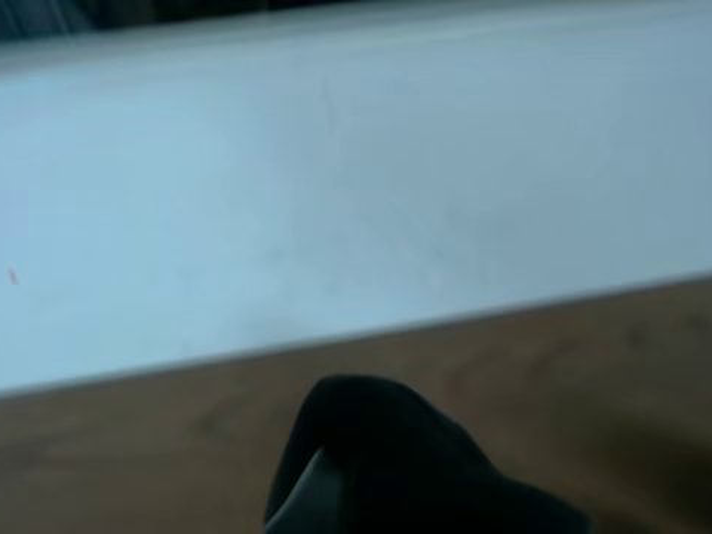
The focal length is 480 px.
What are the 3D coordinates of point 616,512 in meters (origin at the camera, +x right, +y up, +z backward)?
(0.238, -0.225, -0.432)

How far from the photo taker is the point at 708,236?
0.64 m

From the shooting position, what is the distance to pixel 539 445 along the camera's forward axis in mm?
492

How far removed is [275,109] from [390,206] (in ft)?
0.54

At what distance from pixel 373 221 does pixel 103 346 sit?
361 mm

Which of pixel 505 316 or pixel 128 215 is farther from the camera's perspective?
pixel 505 316

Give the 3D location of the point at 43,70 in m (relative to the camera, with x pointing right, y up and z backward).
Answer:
(-0.274, 0.173, -0.424)

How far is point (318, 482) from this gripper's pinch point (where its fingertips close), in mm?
30

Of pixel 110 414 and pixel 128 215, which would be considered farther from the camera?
pixel 110 414

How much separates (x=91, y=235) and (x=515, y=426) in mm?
492

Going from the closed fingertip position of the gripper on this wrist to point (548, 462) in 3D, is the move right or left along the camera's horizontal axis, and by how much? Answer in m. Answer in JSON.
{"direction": "right", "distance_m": 0.192}

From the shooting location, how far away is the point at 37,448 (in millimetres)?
537

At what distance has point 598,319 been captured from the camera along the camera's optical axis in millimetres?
626

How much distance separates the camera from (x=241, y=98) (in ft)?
1.49

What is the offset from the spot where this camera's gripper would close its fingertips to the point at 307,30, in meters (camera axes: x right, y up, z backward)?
(-0.044, 0.250, -0.344)

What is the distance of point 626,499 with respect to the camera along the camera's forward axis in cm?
44.1

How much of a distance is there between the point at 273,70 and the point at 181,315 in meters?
0.30

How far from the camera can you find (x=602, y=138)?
1.751ft

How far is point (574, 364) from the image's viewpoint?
57.1 cm

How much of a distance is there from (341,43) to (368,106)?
62mm

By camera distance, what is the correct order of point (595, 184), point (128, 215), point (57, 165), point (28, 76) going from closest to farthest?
point (28, 76) < point (57, 165) < point (128, 215) < point (595, 184)

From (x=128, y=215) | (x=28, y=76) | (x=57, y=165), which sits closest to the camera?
(x=28, y=76)

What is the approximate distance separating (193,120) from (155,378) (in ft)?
1.09

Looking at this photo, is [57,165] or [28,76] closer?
[28,76]

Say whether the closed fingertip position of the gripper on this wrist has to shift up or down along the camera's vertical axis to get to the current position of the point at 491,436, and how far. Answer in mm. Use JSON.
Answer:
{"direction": "down", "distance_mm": 145}

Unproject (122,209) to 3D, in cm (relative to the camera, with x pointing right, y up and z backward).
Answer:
(-23.8, 5.8, -49.4)

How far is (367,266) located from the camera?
581 mm
